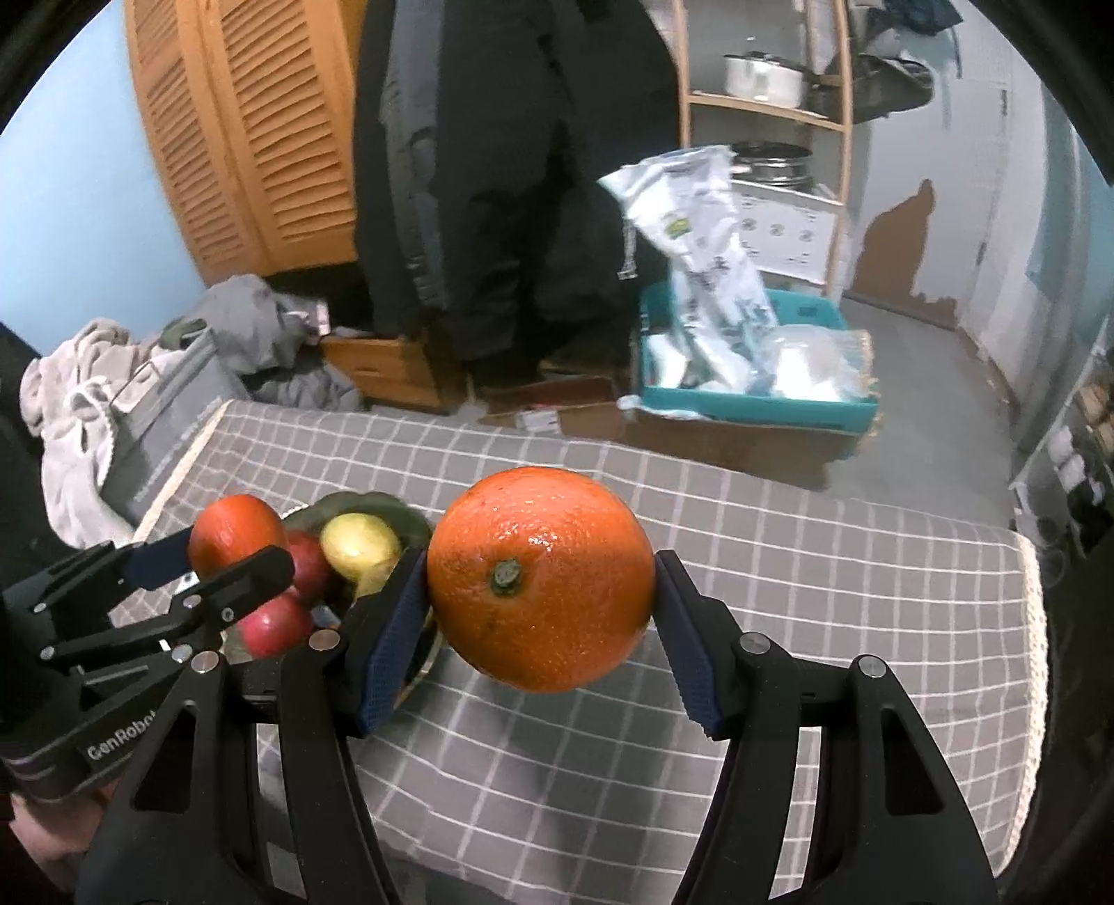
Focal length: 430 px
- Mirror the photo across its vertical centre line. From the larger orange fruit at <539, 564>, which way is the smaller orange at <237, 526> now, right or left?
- right
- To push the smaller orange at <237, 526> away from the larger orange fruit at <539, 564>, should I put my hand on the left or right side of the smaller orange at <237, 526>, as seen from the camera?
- right
